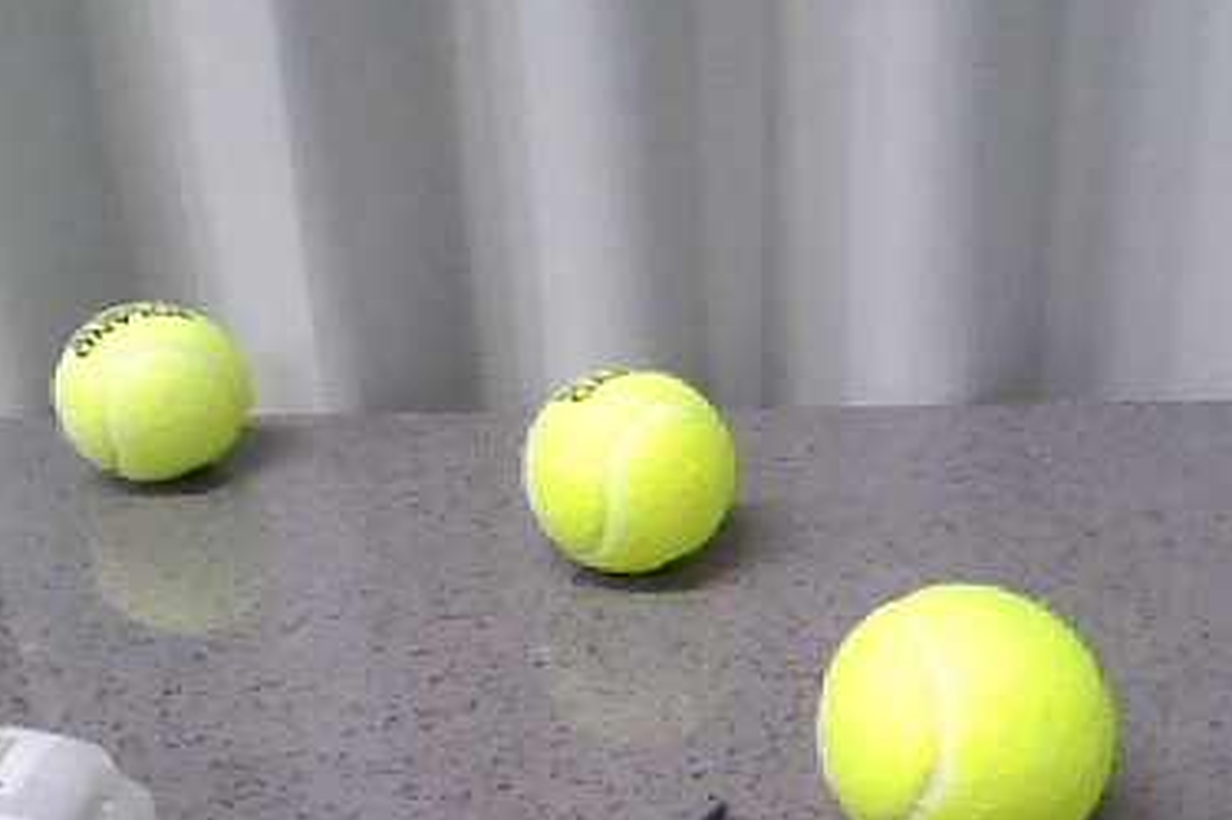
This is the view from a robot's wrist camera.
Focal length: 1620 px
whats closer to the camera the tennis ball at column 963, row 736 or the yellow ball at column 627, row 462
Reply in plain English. Out of the tennis ball at column 963, row 736 and the yellow ball at column 627, row 462, closest to the camera is the tennis ball.
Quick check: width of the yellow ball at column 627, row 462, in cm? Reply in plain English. The width across the yellow ball at column 627, row 462 works out to 6.8 centimeters.
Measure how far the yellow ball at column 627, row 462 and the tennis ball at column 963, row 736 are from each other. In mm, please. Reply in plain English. Between the yellow ball at column 627, row 462 and the tennis ball at column 963, row 736, the distance is 182 millimeters.
